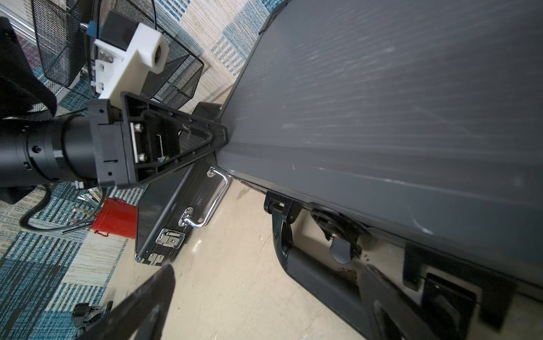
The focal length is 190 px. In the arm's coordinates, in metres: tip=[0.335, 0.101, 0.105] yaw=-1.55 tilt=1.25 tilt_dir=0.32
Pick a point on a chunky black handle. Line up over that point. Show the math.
Chunky black handle: at (317, 273)
Going straight down, the gripper lands at: (338, 295)
Gap right in the image ≈ -0.013 m
Gap up in the image ≈ 0.015 m
Image right, in the arm's axes = (cos(yaw), sin(yaw)) = (cos(-1.55), sin(-1.55)) = (0.021, -1.000)
Image up, in the arm's axes = (-sin(yaw), cos(yaw)) = (1.000, 0.021)
Move = gap right × image right + gap up × image up = -0.013 × (0.021, -1.000) + 0.015 × (1.000, 0.021) = (0.015, 0.013) m
New position = tip + move = (0.335, 0.101) + (0.015, 0.013) = (0.350, 0.114) m
Distance to move = √(0.015² + 0.013²) = 0.01985 m
Already lined up (within 0.02 m)? 0.01985 < 0.02, so yes
